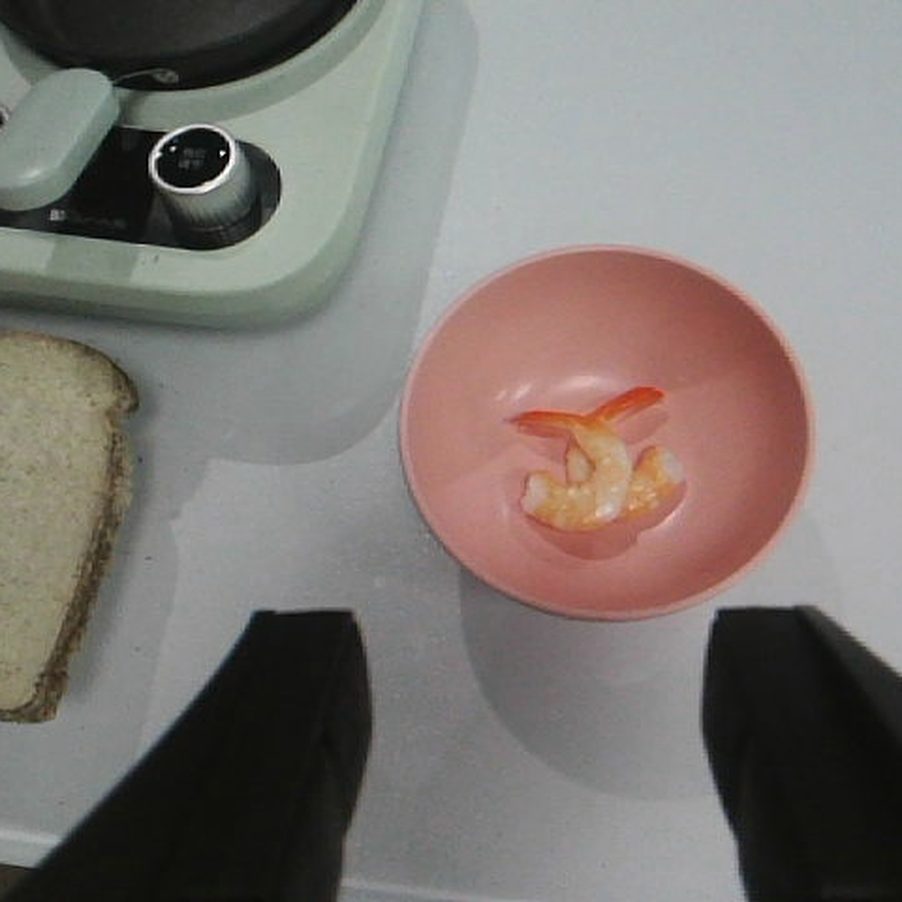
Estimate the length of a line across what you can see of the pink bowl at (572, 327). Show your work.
Real span ≈ 13.2 cm
Opposite edges: (401, 433), (810, 433)
Span in pixels = 810 - 401 = 409 px
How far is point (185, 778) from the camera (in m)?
0.08
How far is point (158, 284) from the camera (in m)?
0.33
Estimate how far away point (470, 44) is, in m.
0.46
